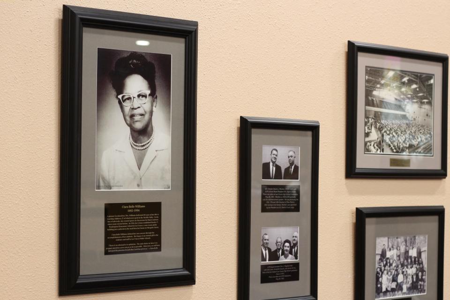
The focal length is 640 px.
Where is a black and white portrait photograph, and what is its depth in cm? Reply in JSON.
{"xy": [133, 121], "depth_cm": 168.2}
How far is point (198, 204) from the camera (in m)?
1.754
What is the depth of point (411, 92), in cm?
199.8
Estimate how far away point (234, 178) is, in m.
1.792
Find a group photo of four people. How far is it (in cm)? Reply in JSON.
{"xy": [280, 248], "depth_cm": 182.7}
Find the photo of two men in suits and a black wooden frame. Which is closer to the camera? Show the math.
Photo of two men in suits: at (280, 163), depth ≈ 182.4 cm
Black wooden frame: at (73, 150), depth ≈ 162.0 cm
Compare the depths: 162.0 < 182.4
Answer: black wooden frame
